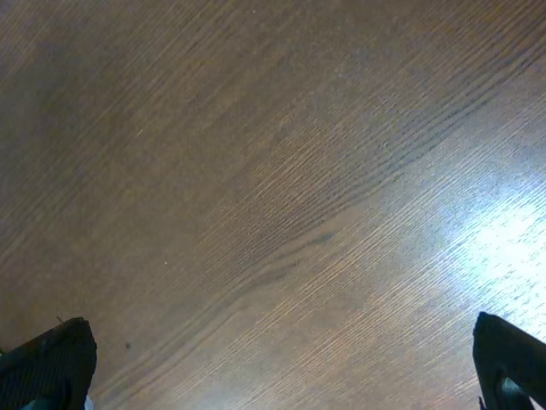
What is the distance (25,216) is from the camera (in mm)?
322

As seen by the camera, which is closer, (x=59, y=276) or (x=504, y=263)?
(x=504, y=263)

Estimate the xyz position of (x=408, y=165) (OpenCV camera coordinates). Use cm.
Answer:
(10.9, -3.1, 29.7)

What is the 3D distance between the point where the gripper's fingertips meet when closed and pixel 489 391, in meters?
0.05

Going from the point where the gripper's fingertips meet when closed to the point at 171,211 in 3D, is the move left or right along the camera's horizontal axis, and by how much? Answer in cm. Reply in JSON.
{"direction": "left", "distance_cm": 8.6}

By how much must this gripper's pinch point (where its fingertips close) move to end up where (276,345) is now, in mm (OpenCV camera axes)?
(5, 92, 237)

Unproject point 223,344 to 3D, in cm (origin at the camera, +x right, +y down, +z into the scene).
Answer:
(-4.5, 12.6, 33.4)

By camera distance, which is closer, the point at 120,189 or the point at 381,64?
the point at 381,64

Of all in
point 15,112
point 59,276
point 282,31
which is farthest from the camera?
point 59,276

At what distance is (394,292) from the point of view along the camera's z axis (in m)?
0.32

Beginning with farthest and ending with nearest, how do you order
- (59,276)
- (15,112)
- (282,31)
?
1. (59,276)
2. (15,112)
3. (282,31)

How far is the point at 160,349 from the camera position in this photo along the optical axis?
1.110ft

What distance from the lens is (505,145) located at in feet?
0.95

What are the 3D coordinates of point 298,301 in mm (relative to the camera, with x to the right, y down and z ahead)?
(22, 84, 323)

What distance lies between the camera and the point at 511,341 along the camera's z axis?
0.08 meters

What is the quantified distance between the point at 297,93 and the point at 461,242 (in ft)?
0.59

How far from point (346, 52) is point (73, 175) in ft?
0.81

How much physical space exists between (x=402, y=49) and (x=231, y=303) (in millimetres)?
250

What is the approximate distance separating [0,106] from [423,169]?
0.35 m

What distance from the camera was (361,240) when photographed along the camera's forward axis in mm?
310

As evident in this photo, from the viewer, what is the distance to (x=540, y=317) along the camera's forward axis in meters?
0.31

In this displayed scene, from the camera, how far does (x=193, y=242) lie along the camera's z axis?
318 mm

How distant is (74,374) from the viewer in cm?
8.6

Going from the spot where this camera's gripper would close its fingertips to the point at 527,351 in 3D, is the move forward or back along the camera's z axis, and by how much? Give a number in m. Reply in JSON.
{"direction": "back", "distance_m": 0.020}

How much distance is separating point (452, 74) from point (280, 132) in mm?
139

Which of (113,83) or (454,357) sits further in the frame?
(454,357)

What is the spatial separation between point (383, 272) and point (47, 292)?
0.30 metres
